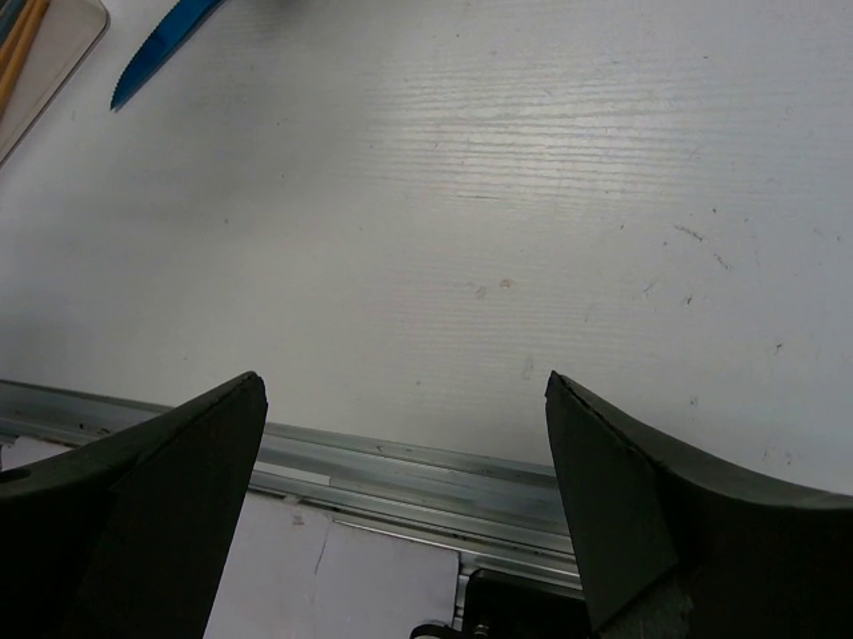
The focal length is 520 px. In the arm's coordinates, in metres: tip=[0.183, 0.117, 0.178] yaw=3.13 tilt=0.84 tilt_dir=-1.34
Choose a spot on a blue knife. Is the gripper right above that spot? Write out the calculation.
Blue knife: at (164, 40)
Spot straight below the gripper: (491, 334)
Error right in the image ≈ -0.218 m
Error up in the image ≈ 0.189 m
Image right, in the arm's axes = (cos(yaw), sin(yaw)) = (cos(3.13), sin(3.13)) = (-1.000, 0.012)
Image up, in the arm's axes = (-sin(yaw), cos(yaw)) = (-0.012, -1.000)
Move = error right × image right + error up × image up = -0.218 × (-1.000, 0.012) + 0.189 × (-0.012, -1.000) = (0.216, -0.192) m
Target = tip + move = (0.183, 0.117) + (0.216, -0.192) = (0.399, -0.075) m
Distance to move = √(0.216² + (-0.192)²) = 0.289 m
Lined up (within 0.02 m)? 0.289 ≥ 0.02, so no
